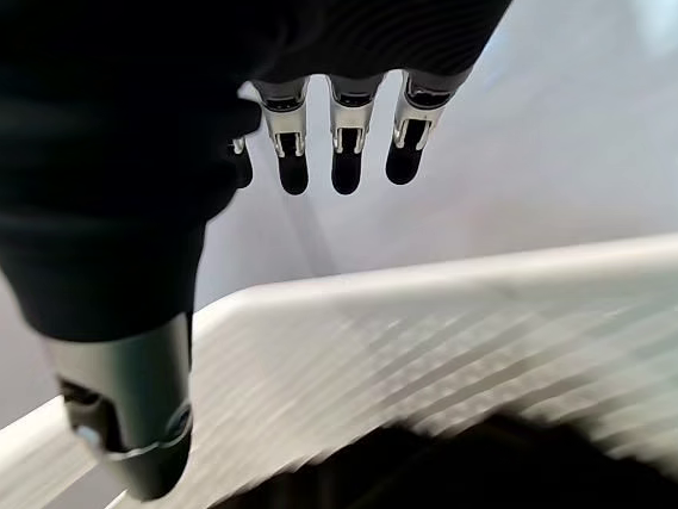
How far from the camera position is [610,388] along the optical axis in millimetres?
188

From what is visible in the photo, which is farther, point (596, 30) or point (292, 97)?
point (596, 30)

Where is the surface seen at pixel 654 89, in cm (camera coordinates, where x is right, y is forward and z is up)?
(26.1, 33.5, 13.6)

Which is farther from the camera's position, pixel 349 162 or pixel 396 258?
pixel 396 258

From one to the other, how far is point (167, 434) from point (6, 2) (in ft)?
0.26

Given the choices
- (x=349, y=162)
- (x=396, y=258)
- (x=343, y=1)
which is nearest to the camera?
(x=343, y=1)

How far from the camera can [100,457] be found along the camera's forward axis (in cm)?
7.8

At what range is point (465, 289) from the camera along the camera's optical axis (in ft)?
0.69

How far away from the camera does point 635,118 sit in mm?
347

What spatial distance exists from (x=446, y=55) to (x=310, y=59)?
0.03 metres

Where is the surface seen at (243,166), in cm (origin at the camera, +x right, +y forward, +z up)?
(-5.5, 21.7, 5.1)

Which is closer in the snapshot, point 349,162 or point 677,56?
point 349,162

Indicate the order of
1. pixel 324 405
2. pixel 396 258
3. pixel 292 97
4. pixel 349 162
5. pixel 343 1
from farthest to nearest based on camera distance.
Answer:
pixel 396 258 > pixel 324 405 > pixel 349 162 > pixel 292 97 > pixel 343 1

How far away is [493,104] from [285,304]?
29.9 centimetres

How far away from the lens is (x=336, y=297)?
250mm

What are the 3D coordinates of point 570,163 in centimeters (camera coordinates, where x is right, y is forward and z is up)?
(21.8, 37.8, 8.5)

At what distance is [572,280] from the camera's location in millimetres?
183

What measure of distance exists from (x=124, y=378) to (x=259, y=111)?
0.177 feet

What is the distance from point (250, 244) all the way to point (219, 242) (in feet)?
0.23

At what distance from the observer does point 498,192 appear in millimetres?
414

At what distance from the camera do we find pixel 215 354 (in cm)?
21.8

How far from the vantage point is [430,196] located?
45.0 centimetres

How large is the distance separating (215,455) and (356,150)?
18.3 centimetres
